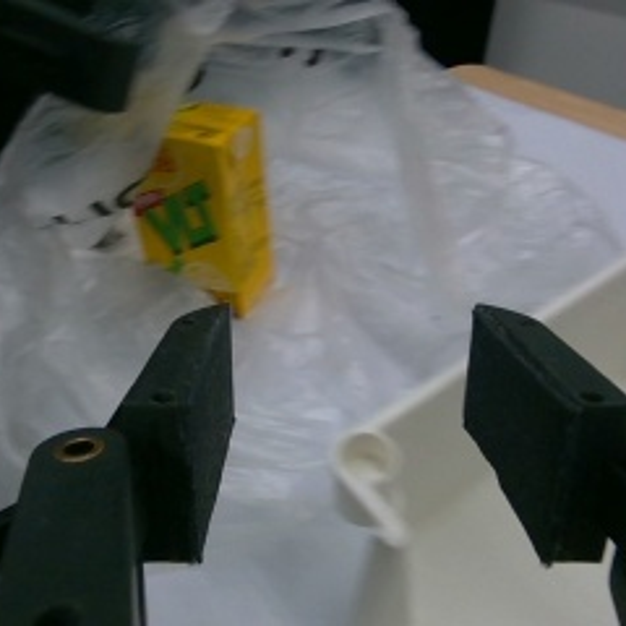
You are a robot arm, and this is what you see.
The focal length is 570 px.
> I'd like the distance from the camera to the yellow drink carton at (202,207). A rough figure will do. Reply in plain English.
The camera sees the yellow drink carton at (202,207) at a depth of 28 cm.
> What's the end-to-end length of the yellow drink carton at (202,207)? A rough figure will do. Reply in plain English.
The real-world length of the yellow drink carton at (202,207) comes to approximately 10 cm.
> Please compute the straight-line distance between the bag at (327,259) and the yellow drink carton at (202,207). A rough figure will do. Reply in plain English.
In the real scene, the bag at (327,259) and the yellow drink carton at (202,207) are separated by 10 cm, point to point.
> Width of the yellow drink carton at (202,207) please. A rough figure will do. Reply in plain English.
Side to side, the width of the yellow drink carton at (202,207) is about 7 cm.
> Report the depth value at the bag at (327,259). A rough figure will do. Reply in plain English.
From where the picture was taken, the bag at (327,259) is about 35 cm away.
